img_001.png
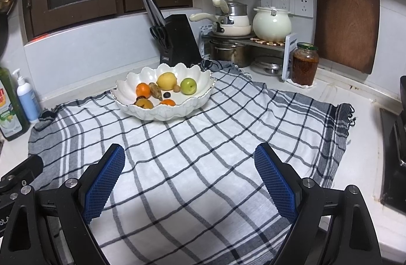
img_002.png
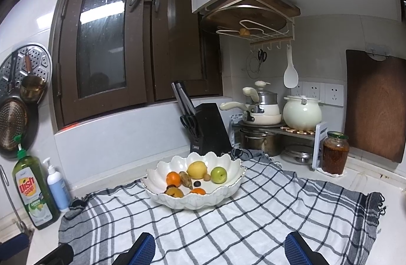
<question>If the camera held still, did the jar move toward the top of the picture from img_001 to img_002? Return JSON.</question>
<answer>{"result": "no"}</answer>
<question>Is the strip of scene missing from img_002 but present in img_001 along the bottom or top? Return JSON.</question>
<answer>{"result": "bottom"}</answer>
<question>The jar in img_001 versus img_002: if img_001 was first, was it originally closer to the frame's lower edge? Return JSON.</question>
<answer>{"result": "no"}</answer>
